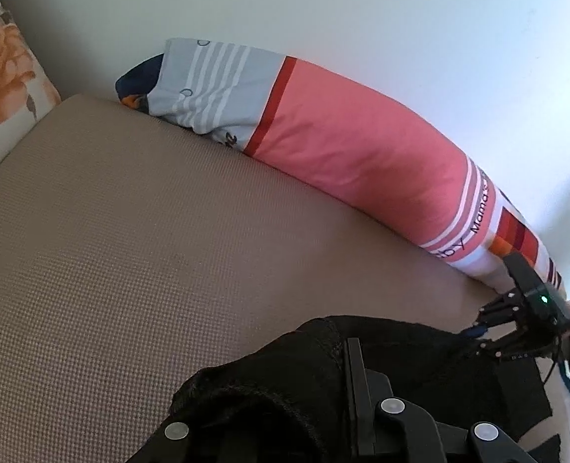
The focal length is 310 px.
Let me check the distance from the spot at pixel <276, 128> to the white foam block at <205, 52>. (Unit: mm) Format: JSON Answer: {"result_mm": null}
In this image, is the spot at pixel <369, 272> over 300 millimetres away from the camera? Format: JSON Answer: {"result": true}
Can you see a long pink striped bolster? Format: JSON Answer: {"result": true}
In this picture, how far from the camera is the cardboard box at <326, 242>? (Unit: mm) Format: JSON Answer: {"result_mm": null}
